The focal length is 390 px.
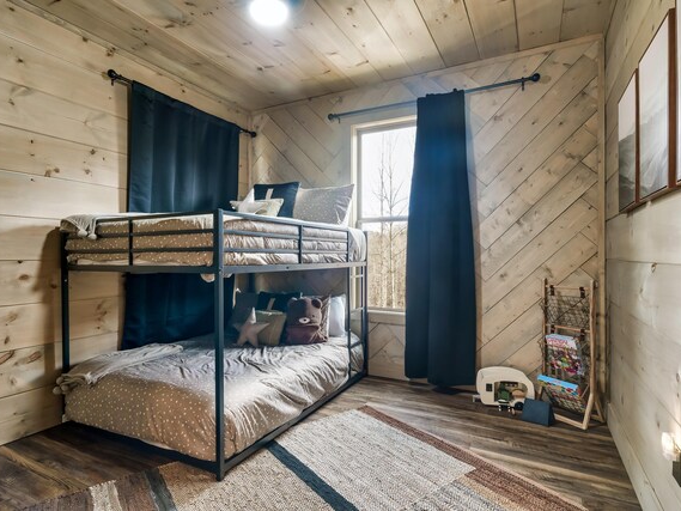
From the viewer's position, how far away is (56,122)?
2.23 metres

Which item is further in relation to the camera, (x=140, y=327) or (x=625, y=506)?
(x=140, y=327)

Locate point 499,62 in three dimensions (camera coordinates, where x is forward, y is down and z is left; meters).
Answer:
(2.80, -1.36, -1.13)

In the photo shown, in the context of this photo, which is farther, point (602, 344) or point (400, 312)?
point (400, 312)

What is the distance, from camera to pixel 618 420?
2.06 m

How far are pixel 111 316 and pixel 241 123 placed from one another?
81.5 inches

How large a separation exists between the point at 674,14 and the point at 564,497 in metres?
1.81

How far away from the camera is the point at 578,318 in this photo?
2576 millimetres

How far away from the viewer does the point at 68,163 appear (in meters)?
2.30

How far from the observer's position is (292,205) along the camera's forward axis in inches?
129

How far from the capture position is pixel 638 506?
1601mm

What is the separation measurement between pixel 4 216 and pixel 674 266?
2919mm

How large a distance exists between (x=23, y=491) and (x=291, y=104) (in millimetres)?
3197

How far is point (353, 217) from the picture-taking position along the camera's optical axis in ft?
11.0

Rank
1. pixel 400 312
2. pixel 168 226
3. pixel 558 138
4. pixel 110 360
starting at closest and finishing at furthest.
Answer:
1. pixel 168 226
2. pixel 110 360
3. pixel 558 138
4. pixel 400 312

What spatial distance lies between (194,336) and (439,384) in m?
1.90

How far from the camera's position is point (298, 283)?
138 inches

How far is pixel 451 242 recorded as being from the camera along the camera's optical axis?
9.26 ft

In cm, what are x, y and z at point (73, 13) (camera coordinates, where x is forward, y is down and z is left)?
(217, -136, 151)

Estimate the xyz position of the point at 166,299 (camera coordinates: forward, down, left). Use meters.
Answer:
(2.84, 0.33, 1.27)

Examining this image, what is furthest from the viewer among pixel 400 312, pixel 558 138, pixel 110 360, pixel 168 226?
pixel 400 312

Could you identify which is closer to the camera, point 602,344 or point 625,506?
point 625,506

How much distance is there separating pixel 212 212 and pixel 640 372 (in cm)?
192
